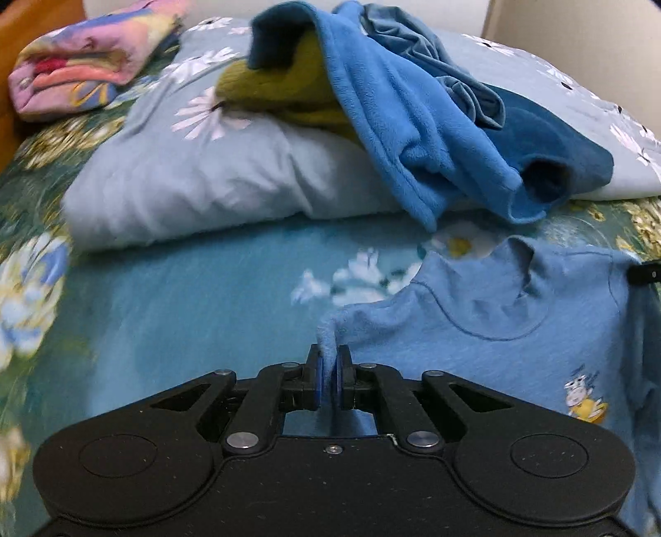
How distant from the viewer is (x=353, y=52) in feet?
0.739

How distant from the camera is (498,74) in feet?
1.863

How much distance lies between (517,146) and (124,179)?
0.429 metres

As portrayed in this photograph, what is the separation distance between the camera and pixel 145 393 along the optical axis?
20.1 centimetres

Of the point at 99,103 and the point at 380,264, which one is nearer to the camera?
the point at 380,264

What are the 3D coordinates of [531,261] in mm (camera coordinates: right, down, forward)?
(149, -11, 201)

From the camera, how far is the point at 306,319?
252mm

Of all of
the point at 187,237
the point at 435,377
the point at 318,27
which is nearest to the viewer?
the point at 435,377

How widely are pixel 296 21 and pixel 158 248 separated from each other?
274 mm

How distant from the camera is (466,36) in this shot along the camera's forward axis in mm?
952

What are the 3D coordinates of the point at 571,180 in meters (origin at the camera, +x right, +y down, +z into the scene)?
(0.269, -0.108, 0.262)

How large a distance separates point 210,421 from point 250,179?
8.88 inches

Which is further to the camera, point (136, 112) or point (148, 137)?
point (136, 112)

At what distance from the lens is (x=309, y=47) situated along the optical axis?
0.247 m

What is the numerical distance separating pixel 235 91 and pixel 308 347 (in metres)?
0.294

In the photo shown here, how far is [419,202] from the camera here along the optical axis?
26.2 cm

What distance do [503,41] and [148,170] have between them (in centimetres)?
348.1

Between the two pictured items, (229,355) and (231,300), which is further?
(231,300)

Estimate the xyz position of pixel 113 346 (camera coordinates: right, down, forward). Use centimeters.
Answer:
(-20.0, 6.4, 21.9)

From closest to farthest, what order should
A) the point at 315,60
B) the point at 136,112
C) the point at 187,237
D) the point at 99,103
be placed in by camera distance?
the point at 315,60 → the point at 187,237 → the point at 136,112 → the point at 99,103

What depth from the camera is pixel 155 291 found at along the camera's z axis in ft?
0.829

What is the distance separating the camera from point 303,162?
0.267 metres

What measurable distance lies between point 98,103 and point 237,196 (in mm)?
611
